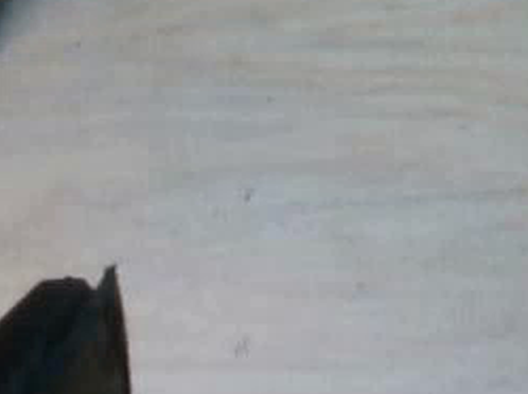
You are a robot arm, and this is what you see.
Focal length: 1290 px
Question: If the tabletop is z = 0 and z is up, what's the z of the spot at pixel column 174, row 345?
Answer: 0 inches

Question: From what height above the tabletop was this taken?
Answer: 11 inches

